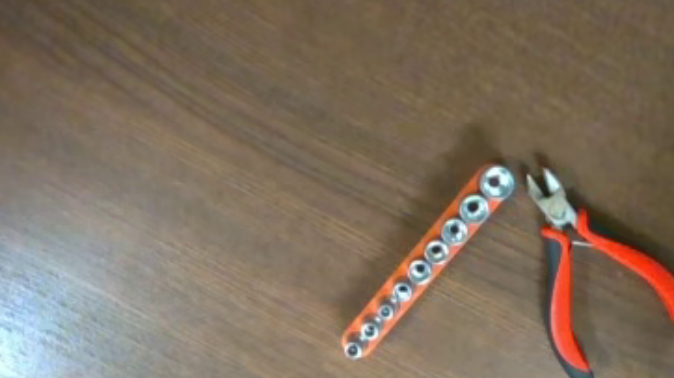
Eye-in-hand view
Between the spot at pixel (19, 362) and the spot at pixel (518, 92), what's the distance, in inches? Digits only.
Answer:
12.0
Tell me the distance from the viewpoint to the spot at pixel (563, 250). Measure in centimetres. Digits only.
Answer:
29.2
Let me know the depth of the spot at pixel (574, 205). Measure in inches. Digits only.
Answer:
11.6
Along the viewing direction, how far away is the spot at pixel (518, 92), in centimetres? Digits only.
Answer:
29.5
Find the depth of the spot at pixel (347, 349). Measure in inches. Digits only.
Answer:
11.8
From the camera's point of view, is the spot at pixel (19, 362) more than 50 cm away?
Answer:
no
